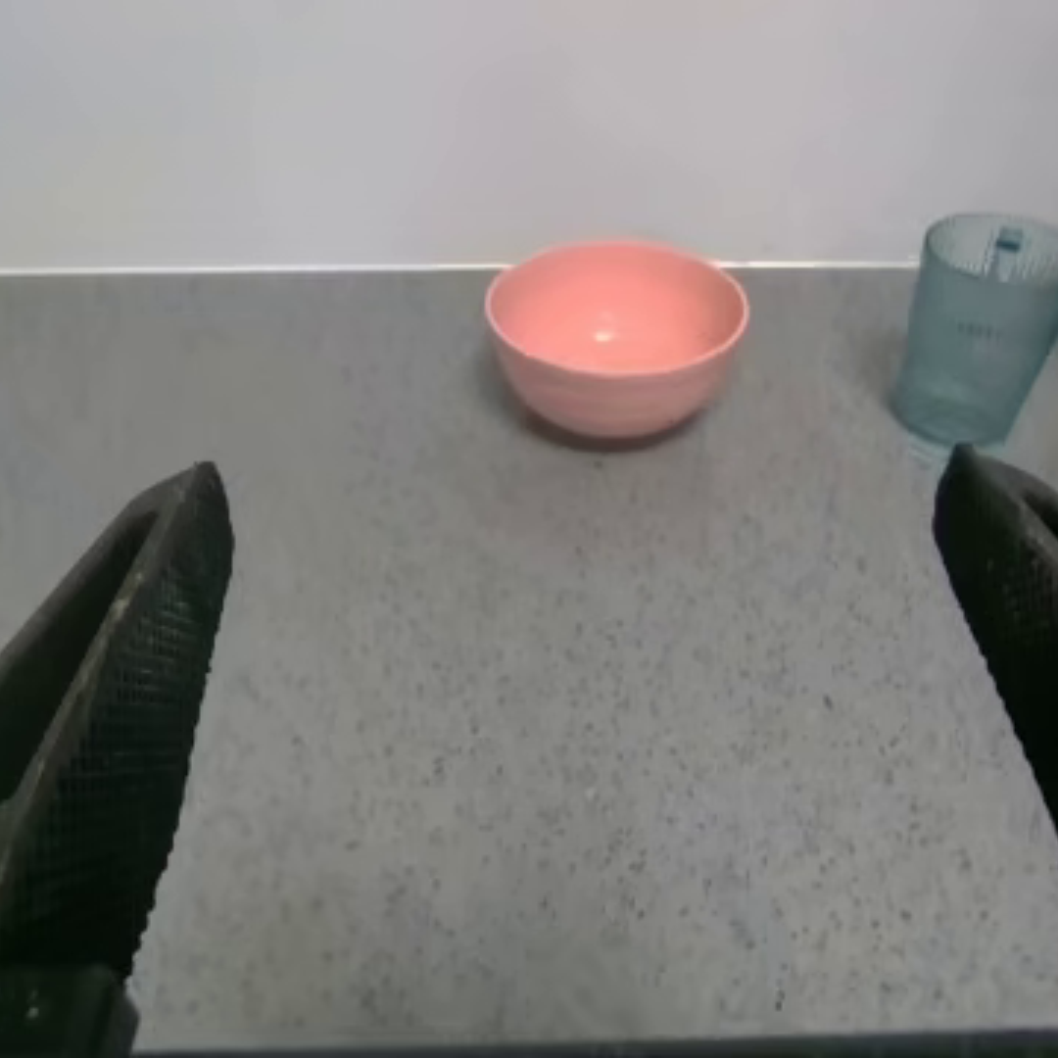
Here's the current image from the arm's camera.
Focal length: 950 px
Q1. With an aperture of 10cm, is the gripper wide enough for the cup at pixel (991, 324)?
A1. yes

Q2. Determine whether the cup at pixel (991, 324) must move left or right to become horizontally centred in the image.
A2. left

